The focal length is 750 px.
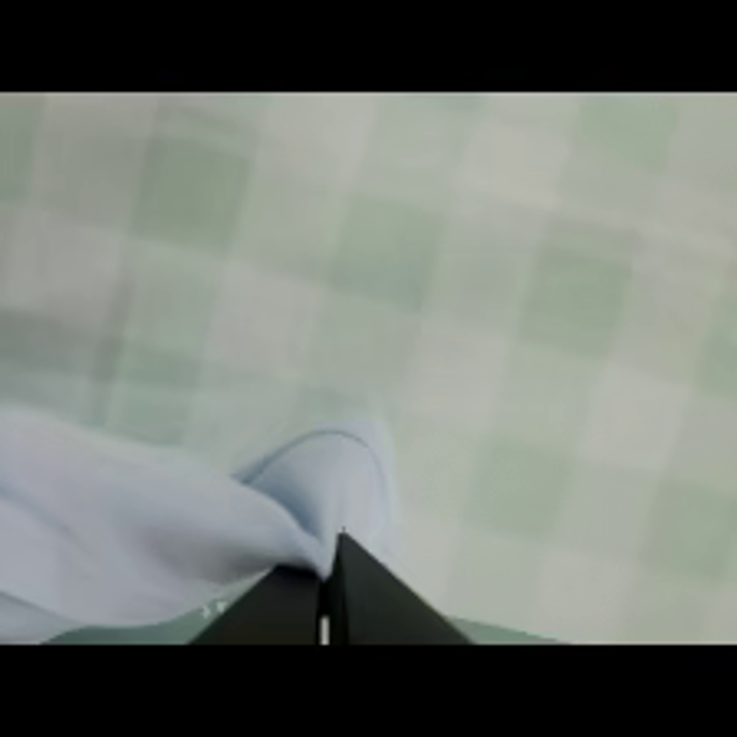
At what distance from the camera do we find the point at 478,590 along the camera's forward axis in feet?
1.04

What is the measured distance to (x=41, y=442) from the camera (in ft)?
0.96

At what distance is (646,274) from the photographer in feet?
1.02

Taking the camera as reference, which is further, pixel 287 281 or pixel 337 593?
pixel 287 281

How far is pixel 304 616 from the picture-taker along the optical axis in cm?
14.3

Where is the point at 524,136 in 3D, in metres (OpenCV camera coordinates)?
(0.082, -0.109, 0.302)

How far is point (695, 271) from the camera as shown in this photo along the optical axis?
1.027 feet

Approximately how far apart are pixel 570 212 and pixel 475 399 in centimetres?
8.5

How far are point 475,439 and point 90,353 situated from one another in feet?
0.52

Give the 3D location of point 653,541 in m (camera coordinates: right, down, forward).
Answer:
(0.142, 0.056, 0.323)

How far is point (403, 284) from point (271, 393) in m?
0.07

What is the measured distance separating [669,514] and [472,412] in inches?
3.84

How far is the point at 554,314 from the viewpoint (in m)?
0.31

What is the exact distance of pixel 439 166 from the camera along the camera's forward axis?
0.983ft

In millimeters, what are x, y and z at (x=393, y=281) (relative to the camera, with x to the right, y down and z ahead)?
(29, -52, 302)

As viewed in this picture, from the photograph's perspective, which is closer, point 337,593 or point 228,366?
point 337,593

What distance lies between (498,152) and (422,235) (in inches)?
1.75

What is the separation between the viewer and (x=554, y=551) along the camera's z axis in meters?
0.32

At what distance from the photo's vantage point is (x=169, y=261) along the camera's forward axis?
0.29m

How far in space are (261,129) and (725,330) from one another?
20.8 centimetres

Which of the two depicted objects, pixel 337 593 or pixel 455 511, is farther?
pixel 455 511
